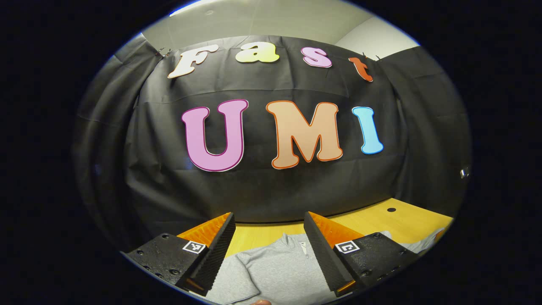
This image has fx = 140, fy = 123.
Query: I'd like to know which is nearer the camera: point [310, 231] or point [286, 175].
Result: point [310, 231]
Query: Please report the distance between the lens and point [371, 95]. Give it in meters.
Result: 0.565 m
Query: Not the pixel distance, the real one: how far is point [175, 145] from point [247, 219]? Give it in meters.
Result: 0.509 m
Query: Measure how far point [261, 146] and point [286, 175] are from each other. Give it in meters.
Result: 0.167 m
Query: Point [175, 145] — depth? Give it in meters.
Result: 0.509 m
Query: What distance separates point [371, 95] from point [310, 231]? Give it in meters.
Result: 0.872 m
Query: Less than 0.32 m between the lens and point [261, 146]? Reply YES or NO.
Result: NO
Query: Please tell me the depth of point [228, 185] as seen from the camera. Give it in meters.
Result: 0.534 m
